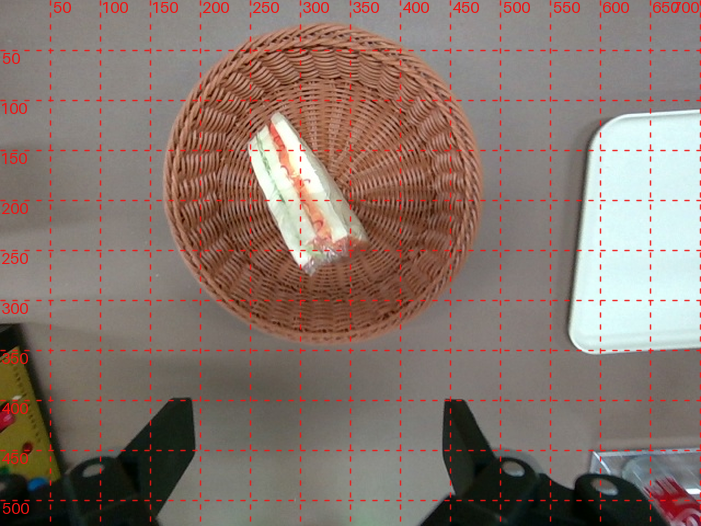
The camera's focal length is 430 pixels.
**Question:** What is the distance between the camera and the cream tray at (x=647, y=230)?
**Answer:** 0.455 m

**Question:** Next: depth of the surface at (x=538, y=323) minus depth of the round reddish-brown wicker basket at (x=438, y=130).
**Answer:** 0.105 m

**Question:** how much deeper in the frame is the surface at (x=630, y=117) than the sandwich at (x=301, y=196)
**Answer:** 0.075 m

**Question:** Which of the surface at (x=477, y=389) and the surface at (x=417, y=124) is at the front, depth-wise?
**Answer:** The surface at (x=417, y=124)

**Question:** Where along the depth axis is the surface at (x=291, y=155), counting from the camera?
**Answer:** 0.357 m

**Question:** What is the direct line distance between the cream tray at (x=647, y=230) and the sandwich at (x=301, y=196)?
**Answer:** 0.377 m

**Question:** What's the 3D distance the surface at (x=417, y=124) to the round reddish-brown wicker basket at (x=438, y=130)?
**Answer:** 0.026 m

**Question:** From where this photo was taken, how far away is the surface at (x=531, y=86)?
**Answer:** 0.407 m

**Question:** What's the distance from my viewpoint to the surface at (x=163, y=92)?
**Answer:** 0.407 m

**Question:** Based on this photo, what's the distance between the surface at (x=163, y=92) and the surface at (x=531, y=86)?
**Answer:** 0.355 m

